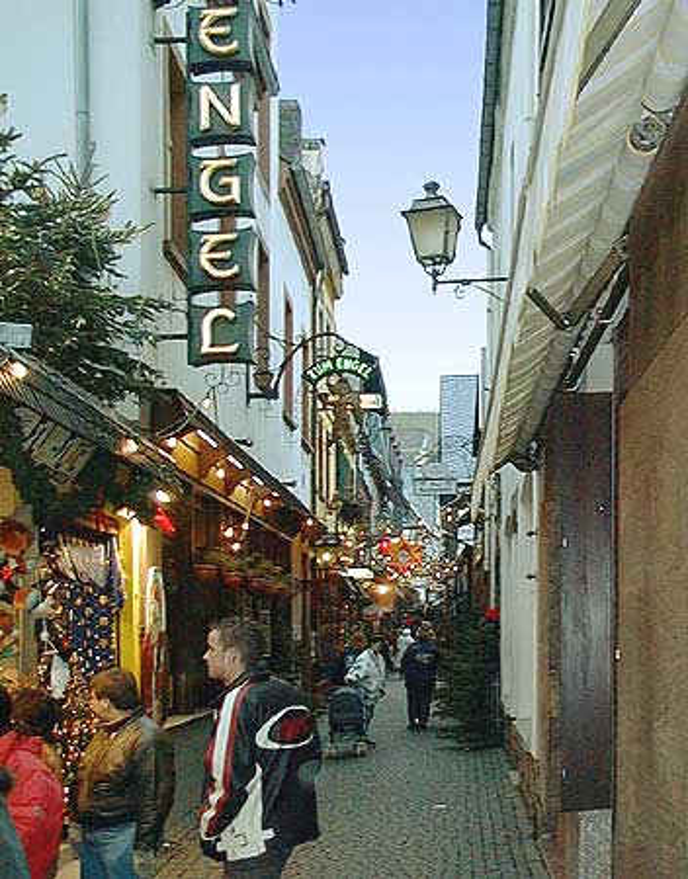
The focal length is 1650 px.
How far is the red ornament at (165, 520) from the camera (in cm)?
1178.5
